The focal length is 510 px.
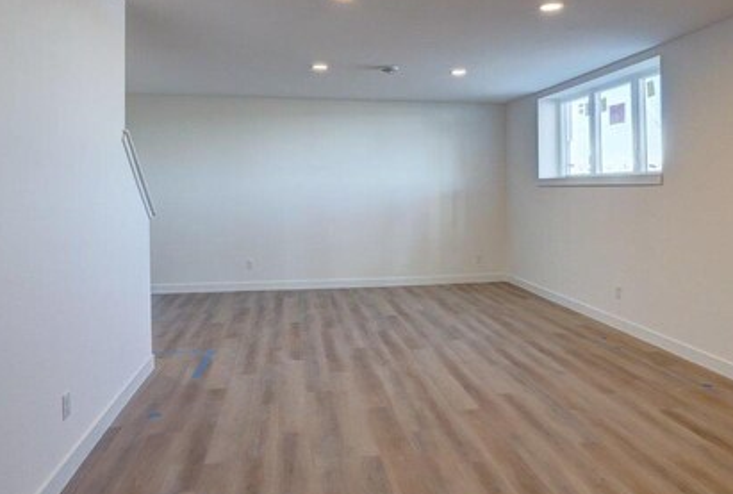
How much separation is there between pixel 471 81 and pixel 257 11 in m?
2.76

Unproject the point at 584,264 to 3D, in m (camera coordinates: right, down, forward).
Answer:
(2.15, 0.16, 5.07)

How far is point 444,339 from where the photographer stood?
4391mm

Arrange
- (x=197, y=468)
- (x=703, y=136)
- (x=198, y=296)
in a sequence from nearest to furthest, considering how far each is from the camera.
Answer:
(x=197, y=468)
(x=703, y=136)
(x=198, y=296)

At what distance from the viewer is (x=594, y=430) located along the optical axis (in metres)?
2.74

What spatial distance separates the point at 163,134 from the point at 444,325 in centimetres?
399

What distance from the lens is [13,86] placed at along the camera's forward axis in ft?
5.88

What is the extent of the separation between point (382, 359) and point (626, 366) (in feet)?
5.63

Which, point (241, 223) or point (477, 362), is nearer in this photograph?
point (477, 362)

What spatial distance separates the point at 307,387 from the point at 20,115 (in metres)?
2.24

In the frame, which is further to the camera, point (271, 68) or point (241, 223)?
point (241, 223)

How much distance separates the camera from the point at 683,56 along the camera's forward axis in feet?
11.8

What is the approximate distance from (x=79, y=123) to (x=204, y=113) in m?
3.96

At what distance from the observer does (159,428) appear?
2.85 meters

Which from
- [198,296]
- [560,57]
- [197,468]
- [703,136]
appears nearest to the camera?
[197,468]

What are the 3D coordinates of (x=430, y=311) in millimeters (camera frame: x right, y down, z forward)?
(667, 640, 5388)

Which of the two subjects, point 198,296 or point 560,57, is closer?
point 560,57

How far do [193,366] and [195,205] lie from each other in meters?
2.93

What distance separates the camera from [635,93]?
14.2 feet

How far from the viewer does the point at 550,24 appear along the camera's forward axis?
10.8 feet

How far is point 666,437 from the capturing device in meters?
2.65

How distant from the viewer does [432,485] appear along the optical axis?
229 cm

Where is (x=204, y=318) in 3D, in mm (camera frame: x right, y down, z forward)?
(-1587, 676, 5185)
